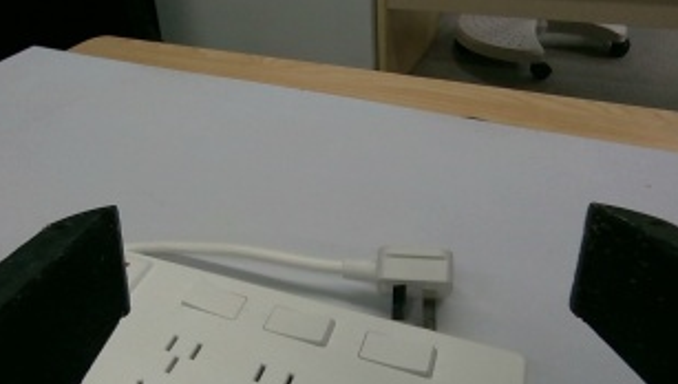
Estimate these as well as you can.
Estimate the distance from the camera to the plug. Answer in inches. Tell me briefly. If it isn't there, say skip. About 8.7 inches from the camera.
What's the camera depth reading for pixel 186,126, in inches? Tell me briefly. 15.9 inches, roughly.
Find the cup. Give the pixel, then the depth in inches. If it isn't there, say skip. skip
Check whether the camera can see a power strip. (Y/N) Y
